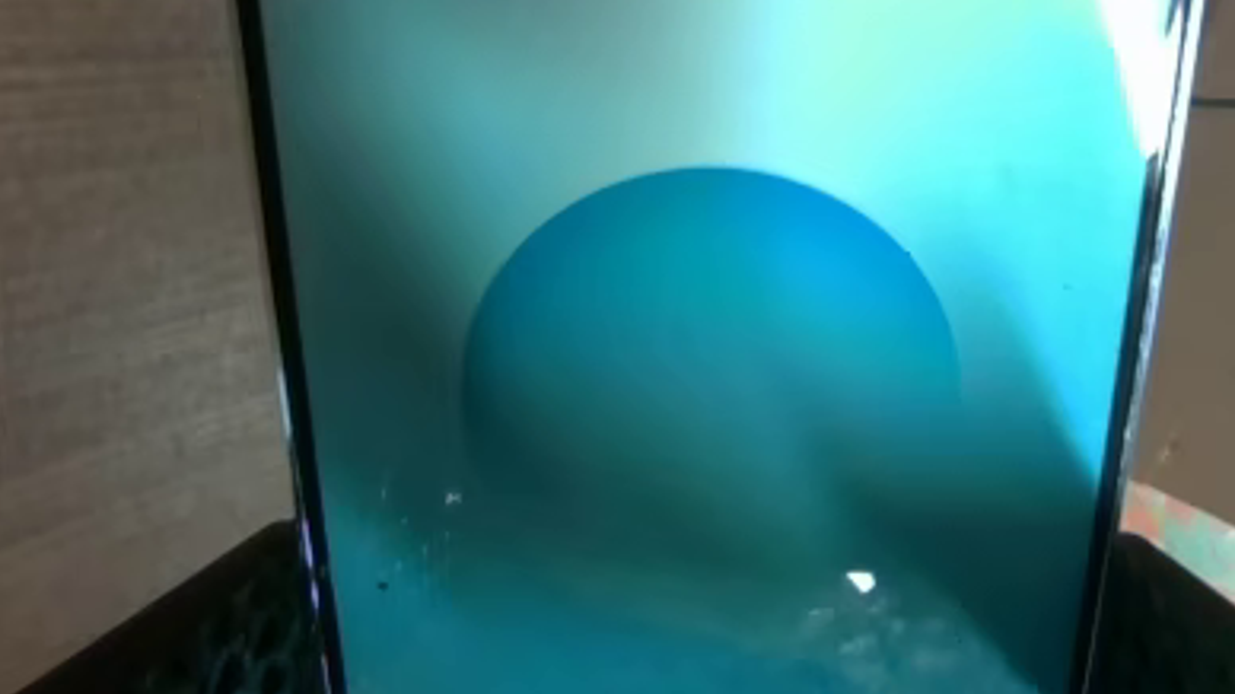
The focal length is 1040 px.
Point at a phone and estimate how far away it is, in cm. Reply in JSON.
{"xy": [717, 65], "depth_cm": 7.2}
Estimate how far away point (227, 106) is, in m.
0.157
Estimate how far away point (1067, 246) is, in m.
0.077
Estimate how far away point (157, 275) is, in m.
0.159
